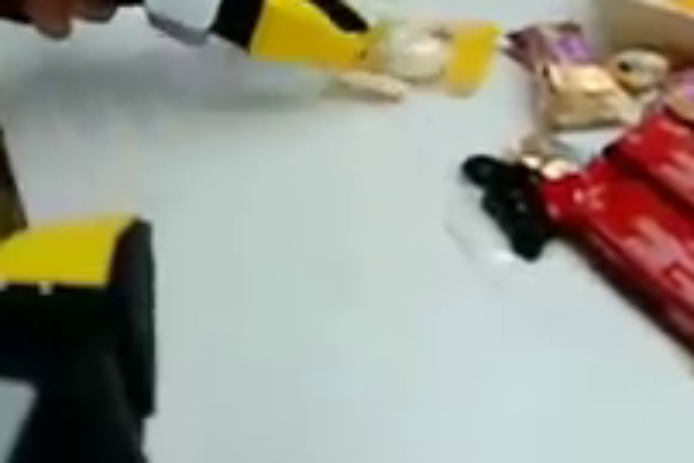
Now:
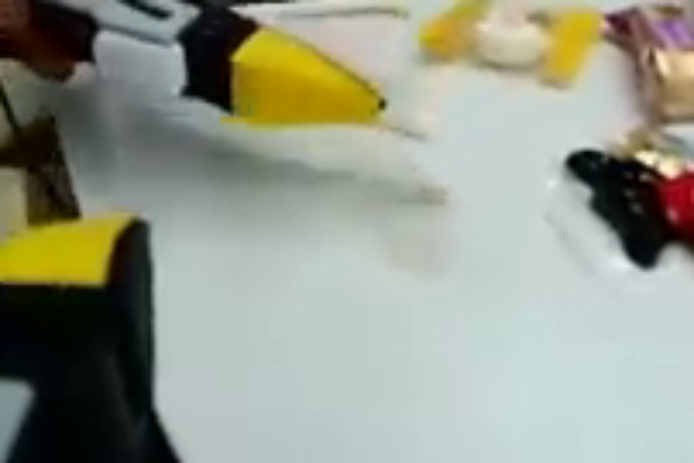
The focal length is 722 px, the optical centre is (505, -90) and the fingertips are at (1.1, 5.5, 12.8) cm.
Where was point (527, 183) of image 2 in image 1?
[425, 185]
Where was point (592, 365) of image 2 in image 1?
[476, 347]
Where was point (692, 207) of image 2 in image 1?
[572, 205]
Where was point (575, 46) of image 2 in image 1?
[476, 59]
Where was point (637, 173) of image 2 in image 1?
[524, 175]
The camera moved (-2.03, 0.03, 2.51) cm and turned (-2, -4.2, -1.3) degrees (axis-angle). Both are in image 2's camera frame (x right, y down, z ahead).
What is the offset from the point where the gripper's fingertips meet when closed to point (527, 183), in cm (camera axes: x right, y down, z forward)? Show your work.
Match in image 1: (425, 185)
Lens distortion: too large to triangulate
Depth by eye ≈ 23.6 cm
Right of the camera ≈ 0.8 cm
Down from the camera ≈ 9.4 cm
Offset = (right, down, depth) - fingertips = (0.8, 9.4, 23.6) - (1.1, 5.5, 12.8) = (-0.3, 3.9, 10.8) cm
If I closed now, would that point be between the fingertips? no
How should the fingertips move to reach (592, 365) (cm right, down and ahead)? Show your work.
Match in image 1: (476, 347)
Lens distortion: too large to triangulate
Depth by eye ≈ 16.0 cm
Right of the camera ≈ 2.3 cm
Down from the camera ≈ 11.8 cm
Offset = (right, down, depth) - fingertips = (2.3, 11.8, 16.0) - (1.1, 5.5, 12.8) = (1.2, 6.3, 3.2) cm
If I closed now, would that point be between the fingertips? no
